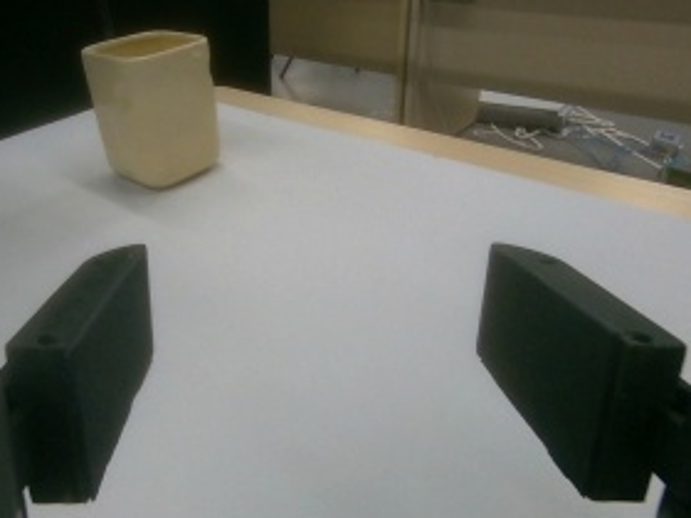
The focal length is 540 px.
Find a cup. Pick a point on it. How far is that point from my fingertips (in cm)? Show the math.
Where the fingertips would meet: pixel (310, 276), depth: about 11.2 cm
Cup: pixel (146, 67), depth: about 38.7 cm
Ahead = object depth - fingertip depth = 38.7 - 11.2 = 27.5 cm
Right of the fingertips: about -9.6 cm
Down from the fingertips: about -13.4 cm
Total distance = sqrt(ahead^2 + right^2 + down^2) = sqrt(27.5^2 + (-9.6)^2 + (-13.4)^2) = 32.1 cm
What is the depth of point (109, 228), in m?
0.39
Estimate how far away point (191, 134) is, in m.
0.43
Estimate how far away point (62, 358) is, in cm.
6.7
